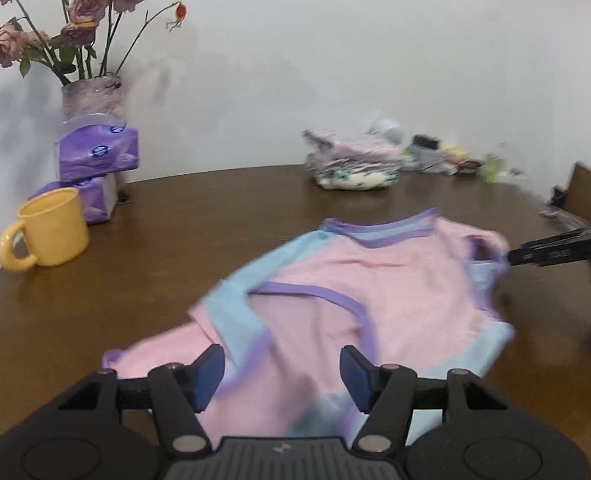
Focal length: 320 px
Looking through the camera, the spot at (328, 115) is about 29.9 inches away.
Looking through the camera, the spot at (57, 392) is about 6.9 inches away.
Looking through the camera, the pink garment located at (368, 292) is about 12.1 inches away.
